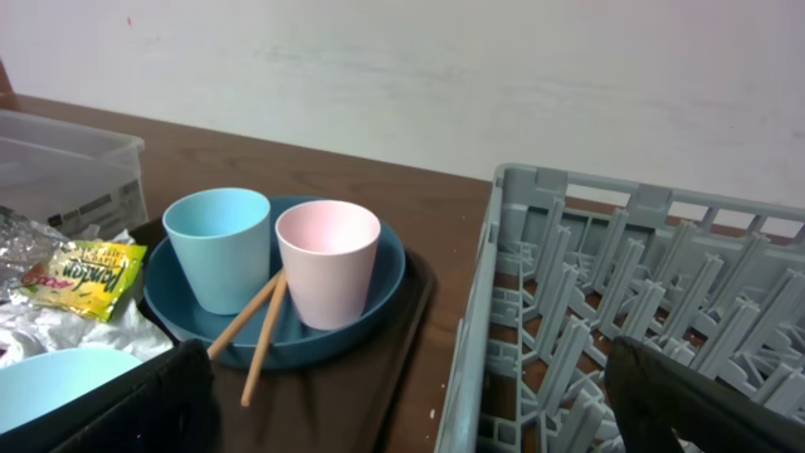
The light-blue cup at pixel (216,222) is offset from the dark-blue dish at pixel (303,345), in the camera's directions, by 3.4in left, 3.2in up and 2.6in forward.
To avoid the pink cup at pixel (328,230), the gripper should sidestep right.
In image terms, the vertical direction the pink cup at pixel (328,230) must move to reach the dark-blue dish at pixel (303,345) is down.
